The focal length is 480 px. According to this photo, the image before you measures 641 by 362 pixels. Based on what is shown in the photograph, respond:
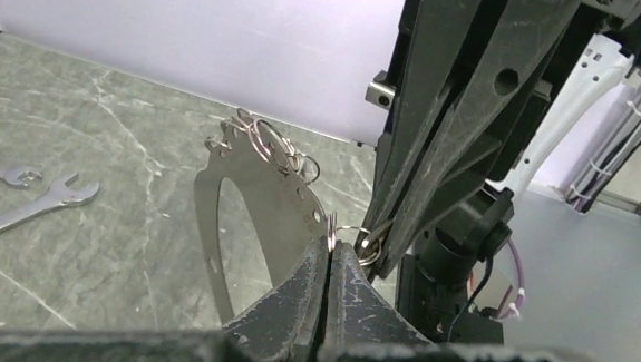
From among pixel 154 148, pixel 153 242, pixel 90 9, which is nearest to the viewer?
pixel 153 242

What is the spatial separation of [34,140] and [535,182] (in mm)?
747

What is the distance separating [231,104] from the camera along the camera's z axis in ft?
2.705

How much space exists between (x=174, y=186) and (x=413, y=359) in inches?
23.57

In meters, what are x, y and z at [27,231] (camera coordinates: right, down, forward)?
(-0.296, 0.051, 0.505)

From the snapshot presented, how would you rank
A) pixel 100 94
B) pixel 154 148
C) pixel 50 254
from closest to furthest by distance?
1. pixel 50 254
2. pixel 154 148
3. pixel 100 94

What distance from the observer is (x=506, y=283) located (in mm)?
601

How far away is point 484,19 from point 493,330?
0.456 meters

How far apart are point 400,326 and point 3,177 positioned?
0.591 metres

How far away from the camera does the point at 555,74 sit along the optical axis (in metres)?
0.188

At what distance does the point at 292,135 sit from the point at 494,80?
0.596 metres

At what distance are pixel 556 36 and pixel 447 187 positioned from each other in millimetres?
70

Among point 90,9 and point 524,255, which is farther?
point 90,9

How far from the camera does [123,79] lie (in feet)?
2.479

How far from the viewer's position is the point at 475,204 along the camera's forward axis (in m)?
0.481

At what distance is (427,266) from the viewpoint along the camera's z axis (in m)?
0.554

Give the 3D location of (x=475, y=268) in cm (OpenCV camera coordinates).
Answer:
(19.1, 10.8, 57.7)

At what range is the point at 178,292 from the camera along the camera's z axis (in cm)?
48.9

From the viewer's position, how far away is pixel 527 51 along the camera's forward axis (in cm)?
15.8

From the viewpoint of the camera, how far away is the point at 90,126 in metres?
0.652

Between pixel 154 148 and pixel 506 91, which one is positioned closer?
pixel 506 91

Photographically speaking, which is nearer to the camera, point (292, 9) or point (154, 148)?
point (154, 148)

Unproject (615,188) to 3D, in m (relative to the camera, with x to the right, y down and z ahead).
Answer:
(0.566, 0.015, 0.878)
